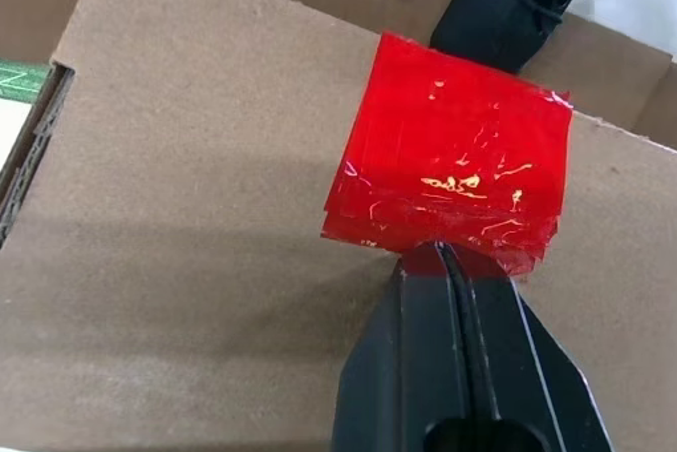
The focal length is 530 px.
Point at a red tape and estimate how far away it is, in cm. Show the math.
Pixel: (446, 162)
Opposite edges: (350, 132), (563, 204)
Size in pixels = √((563 − 350)² + (204 − 132)²) = 225 px
Actual size ≈ 4.5 cm
Distance = focal length × actual size / size in pixels = 530 × 4.5 / 225 = 10.6 cm
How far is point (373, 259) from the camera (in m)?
0.097
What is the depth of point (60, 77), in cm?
9.0
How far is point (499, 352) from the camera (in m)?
0.066
